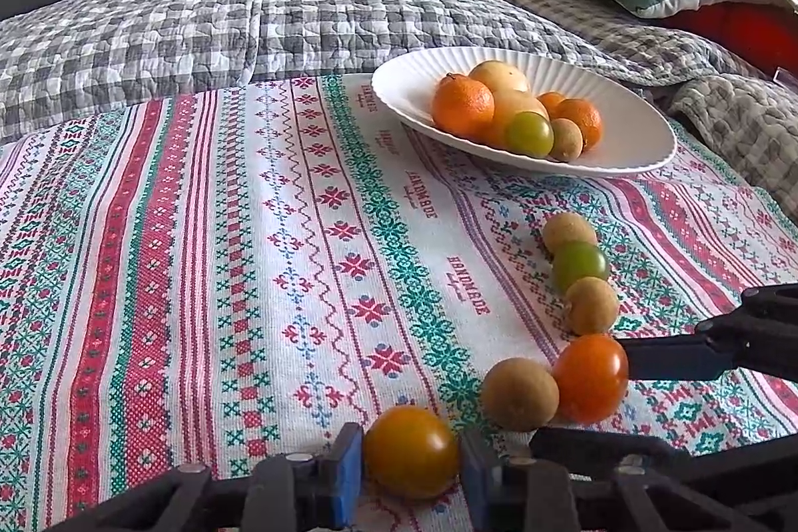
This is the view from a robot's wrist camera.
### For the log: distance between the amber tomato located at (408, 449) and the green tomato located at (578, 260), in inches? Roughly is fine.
5in

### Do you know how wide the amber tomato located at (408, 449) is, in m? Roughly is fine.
0.03m

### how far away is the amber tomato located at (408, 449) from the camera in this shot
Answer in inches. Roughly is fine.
6in

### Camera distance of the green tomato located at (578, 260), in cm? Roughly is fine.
22cm

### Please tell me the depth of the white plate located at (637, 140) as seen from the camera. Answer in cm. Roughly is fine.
30cm

